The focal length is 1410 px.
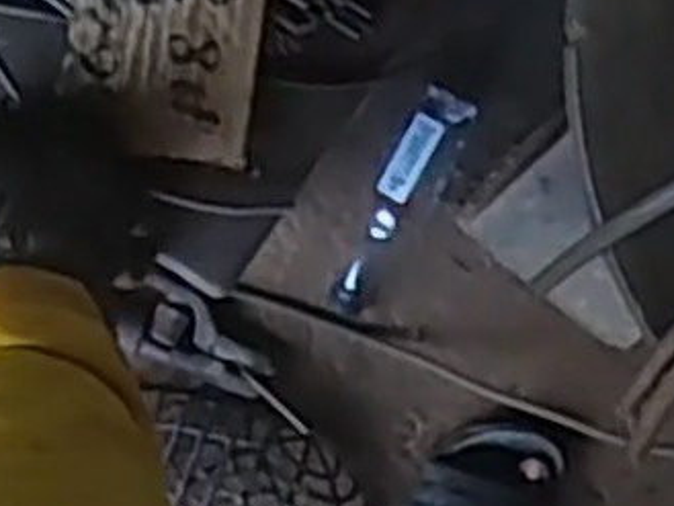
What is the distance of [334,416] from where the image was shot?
3.891ft

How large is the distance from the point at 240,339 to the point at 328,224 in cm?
11.9

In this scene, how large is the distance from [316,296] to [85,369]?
71.8 centimetres

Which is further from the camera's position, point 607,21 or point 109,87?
point 109,87

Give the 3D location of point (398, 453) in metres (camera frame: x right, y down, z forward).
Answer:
(0.050, 0.164, 1.180)

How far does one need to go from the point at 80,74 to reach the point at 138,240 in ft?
0.255

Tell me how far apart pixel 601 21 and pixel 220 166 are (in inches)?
12.85

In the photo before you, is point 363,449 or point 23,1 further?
point 363,449

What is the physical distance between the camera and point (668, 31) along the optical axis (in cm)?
31.7

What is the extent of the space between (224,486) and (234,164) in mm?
499

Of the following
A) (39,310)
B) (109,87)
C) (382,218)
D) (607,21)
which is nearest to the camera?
(607,21)

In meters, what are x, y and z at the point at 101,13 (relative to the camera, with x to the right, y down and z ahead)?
(-0.103, -0.104, 0.603)

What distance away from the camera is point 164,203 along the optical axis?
62.2 cm

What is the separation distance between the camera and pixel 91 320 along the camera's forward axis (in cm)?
46.1

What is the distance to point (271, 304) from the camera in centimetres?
116.1

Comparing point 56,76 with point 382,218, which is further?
point 382,218

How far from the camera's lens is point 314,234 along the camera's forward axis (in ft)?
3.783

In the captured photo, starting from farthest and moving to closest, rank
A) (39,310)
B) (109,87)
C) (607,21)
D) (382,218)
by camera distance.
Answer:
(382,218) → (109,87) → (39,310) → (607,21)

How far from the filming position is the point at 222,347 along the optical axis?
45.11 inches

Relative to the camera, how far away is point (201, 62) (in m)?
0.611

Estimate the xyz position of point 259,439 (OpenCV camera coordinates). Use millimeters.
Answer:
(-61, 145, 1111)

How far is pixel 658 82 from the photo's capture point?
0.318 meters
